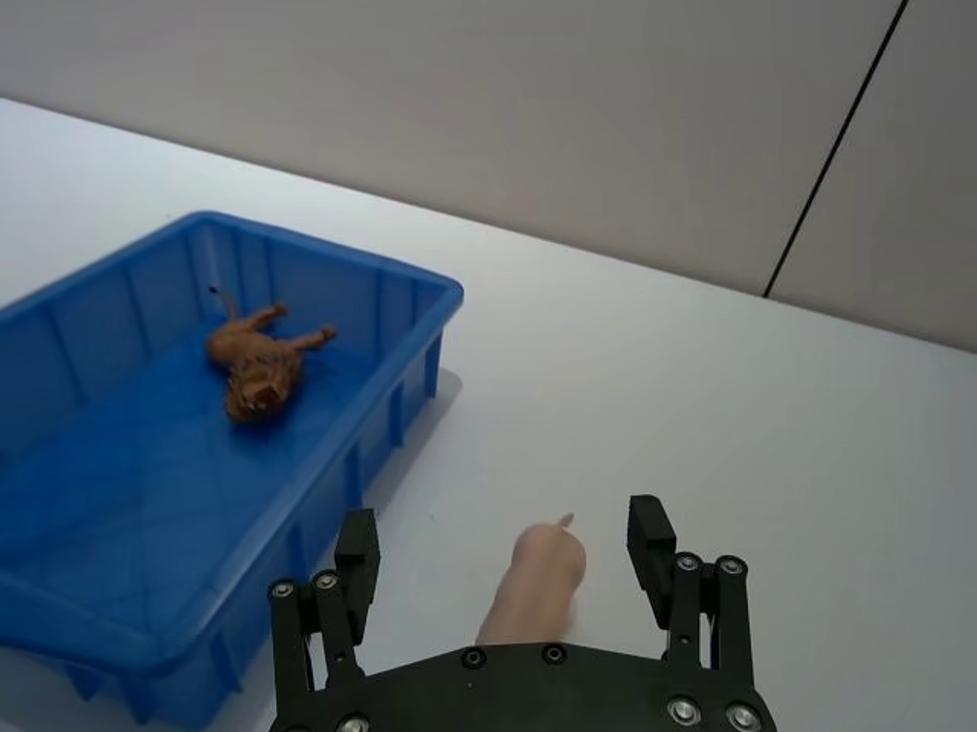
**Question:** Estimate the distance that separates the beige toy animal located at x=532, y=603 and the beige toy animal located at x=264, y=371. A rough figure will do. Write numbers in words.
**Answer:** Eighteen centimetres

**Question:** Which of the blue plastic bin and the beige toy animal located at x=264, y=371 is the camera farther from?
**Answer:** The beige toy animal

